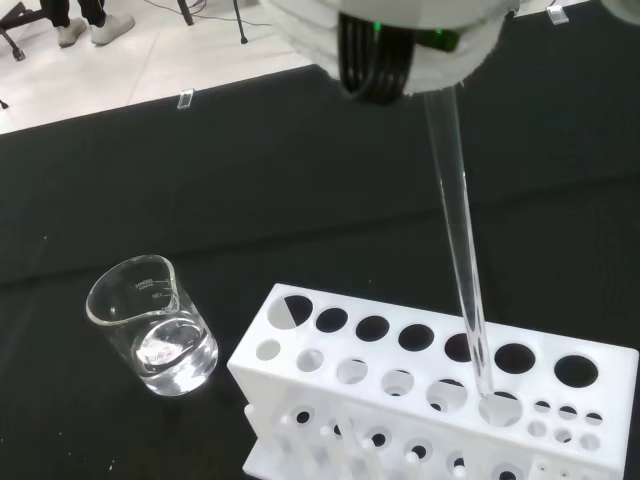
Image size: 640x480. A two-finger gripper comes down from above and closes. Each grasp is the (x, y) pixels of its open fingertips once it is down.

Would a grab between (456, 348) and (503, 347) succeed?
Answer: Yes

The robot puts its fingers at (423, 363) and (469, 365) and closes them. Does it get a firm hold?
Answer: No

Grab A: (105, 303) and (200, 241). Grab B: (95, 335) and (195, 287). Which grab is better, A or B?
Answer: B

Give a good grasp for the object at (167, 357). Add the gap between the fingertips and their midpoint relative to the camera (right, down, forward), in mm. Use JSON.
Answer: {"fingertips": [[92, 348], [197, 280]], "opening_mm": 90, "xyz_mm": [-135, 56, 469]}

